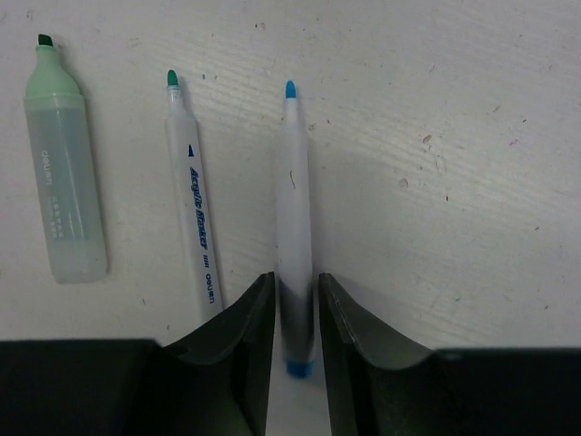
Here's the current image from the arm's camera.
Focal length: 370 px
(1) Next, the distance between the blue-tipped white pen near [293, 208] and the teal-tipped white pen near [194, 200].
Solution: 4.1 cm
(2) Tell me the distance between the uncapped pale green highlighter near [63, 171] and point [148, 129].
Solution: 3.8 cm
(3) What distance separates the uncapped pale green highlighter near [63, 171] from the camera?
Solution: 15.2 cm
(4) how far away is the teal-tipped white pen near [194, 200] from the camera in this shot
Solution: 14.9 cm
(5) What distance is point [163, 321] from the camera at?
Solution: 16.5 cm
